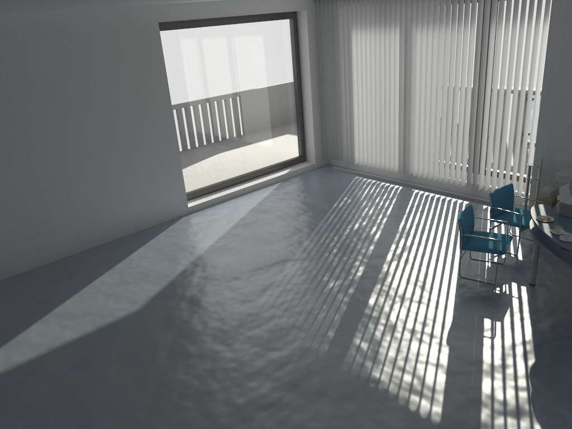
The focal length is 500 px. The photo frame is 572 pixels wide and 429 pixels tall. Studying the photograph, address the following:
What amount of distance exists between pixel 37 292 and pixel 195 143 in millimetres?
3504

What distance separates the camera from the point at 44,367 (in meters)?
4.73

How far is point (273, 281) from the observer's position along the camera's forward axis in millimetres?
5914

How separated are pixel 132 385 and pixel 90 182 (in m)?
3.55

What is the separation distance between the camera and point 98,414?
4.10 meters

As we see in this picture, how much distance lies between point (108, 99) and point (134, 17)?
3.90ft

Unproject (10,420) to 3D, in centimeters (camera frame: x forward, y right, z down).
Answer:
(411, -228, 171)

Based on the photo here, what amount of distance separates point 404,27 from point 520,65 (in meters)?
1.98

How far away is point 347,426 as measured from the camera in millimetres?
3775

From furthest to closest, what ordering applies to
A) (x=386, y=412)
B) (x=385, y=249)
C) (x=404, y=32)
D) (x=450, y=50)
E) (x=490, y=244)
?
(x=404, y=32) > (x=450, y=50) > (x=385, y=249) > (x=490, y=244) > (x=386, y=412)

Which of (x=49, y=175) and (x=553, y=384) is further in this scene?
(x=49, y=175)

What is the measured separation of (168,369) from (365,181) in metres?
5.53

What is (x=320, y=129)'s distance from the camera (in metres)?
9.88

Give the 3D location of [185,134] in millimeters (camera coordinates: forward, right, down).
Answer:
(8222, -1664, -1321)

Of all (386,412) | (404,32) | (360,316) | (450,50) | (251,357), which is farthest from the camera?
(404,32)

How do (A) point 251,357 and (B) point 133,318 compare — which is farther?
(B) point 133,318

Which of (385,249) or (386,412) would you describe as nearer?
(386,412)

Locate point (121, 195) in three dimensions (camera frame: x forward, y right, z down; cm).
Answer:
(735, -244, -29)

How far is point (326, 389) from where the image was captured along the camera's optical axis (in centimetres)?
416

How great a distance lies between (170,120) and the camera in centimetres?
760

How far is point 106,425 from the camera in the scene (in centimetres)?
397

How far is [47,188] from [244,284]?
3.04 meters

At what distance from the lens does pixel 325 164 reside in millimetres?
10205
